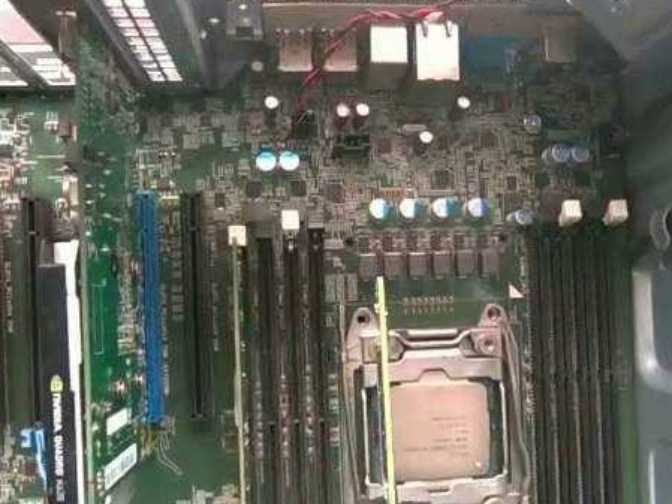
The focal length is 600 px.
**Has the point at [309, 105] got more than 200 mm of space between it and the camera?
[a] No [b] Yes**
b

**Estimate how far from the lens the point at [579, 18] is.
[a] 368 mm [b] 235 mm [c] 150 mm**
b

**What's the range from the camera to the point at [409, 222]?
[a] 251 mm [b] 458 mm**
a

